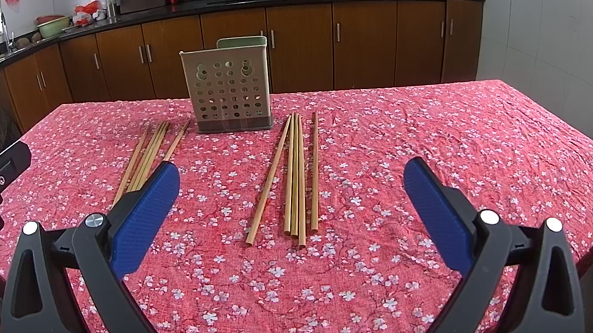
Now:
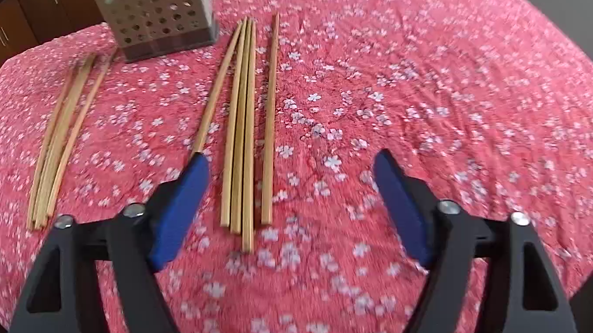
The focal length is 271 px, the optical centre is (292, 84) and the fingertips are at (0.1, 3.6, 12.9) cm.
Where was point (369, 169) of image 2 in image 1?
[379, 204]
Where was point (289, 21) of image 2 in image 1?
[325, 117]
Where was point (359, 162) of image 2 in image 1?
[372, 200]
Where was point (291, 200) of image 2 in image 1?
[329, 220]
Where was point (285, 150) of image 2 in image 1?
[325, 193]
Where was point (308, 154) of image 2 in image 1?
[340, 195]
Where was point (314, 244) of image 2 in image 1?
[344, 243]
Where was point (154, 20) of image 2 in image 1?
[229, 105]
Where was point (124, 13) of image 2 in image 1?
[207, 96]
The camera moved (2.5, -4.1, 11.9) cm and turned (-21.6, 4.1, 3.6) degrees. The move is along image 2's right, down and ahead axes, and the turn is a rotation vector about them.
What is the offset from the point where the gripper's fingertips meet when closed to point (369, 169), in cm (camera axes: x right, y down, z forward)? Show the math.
Match in image 1: (379, 204)
Lens distortion: too large to triangulate
Depth by eye ≈ 17.6 cm
Right of the camera ≈ 5.3 cm
Down from the camera ≈ 6.0 cm
Offset = (right, down, depth) - fingertips = (5.3, 6.0, 17.6) - (0.1, 3.6, 12.9) = (5.2, 2.4, 4.7) cm
Between the fingers? no
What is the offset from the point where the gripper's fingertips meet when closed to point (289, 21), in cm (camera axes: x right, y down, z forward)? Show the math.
Match in image 1: (325, 117)
Lens distortion: small
Corrected for the turn = (325, 117) rotated by (21.6, -4.1, -3.6) degrees = (305, 12)
Disparity in x = 305 - 289 = 16 px
Pixels from centre = 305 - 292 = 13 px
Depth = (focal length * move right - pixels from centre * move ahead) / disparity = (271 * 2.5 - 13 * 11.9) / 16 = (677.5 - 154.7) / 16 = 522.8 / 16 = 32.7 cm
Right of the camera ≈ -0.3 cm
Down from the camera ≈ -7.8 cm
Offset = (right, down, depth) - fingertips = (-0.3, -7.8, 32.7) - (0.1, 3.6, 12.9) = (-0.4, -11.4, 19.8) cm
Between the fingers? no
